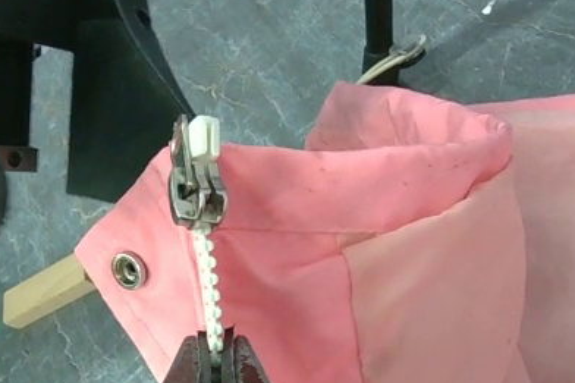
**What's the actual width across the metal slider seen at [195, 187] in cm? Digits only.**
1.0

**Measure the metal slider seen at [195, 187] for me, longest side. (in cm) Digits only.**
2.2

